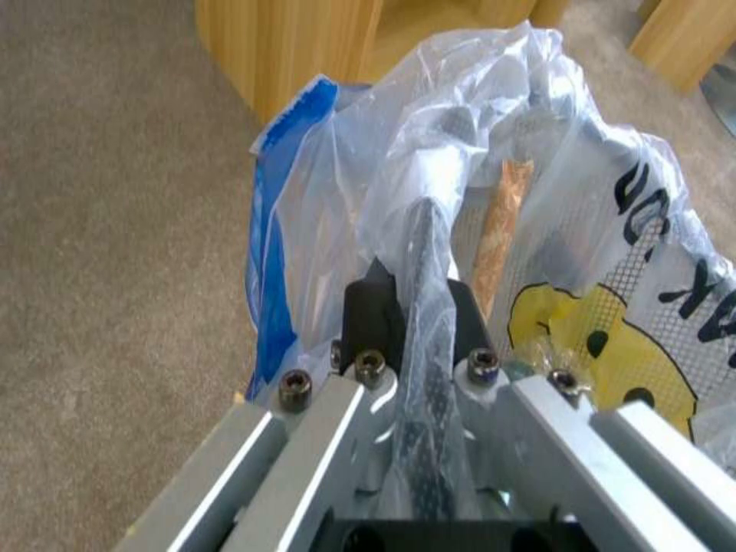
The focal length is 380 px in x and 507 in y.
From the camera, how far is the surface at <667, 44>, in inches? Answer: 46.7 inches
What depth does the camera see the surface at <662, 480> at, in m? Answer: 0.067 meters
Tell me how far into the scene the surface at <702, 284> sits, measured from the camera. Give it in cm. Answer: 18.7 centimeters
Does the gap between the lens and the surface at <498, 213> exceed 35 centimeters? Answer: nope
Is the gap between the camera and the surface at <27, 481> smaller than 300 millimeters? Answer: nope
